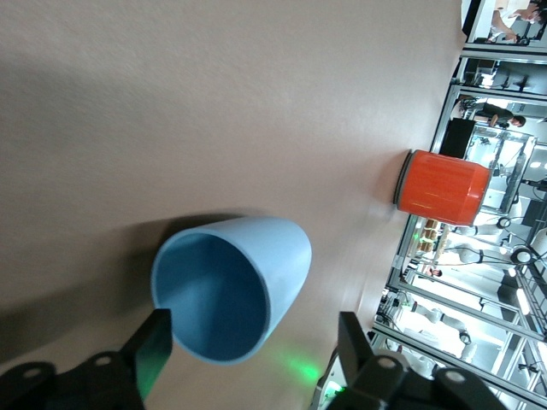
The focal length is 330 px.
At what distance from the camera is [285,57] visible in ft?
0.814

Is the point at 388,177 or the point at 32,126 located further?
the point at 388,177

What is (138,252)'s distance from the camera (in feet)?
0.586

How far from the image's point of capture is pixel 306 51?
274 millimetres

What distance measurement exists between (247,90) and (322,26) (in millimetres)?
118

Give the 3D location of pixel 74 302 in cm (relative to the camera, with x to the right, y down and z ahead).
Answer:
(-9.4, 4.4, 15.3)

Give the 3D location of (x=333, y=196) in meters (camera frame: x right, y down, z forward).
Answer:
(0.078, -0.016, 0.451)

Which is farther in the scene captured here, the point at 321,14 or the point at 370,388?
the point at 321,14

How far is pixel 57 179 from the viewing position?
0.131m

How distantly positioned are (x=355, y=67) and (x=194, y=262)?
29.9 centimetres

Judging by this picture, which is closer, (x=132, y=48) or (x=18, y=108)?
(x=18, y=108)

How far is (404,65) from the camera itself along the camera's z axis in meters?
0.589

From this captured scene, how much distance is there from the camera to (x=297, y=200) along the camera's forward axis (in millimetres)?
348

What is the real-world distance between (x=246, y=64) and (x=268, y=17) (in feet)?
0.121

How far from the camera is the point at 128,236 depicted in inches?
6.68

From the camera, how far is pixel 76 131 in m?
0.132

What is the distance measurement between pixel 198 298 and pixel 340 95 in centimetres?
26.8
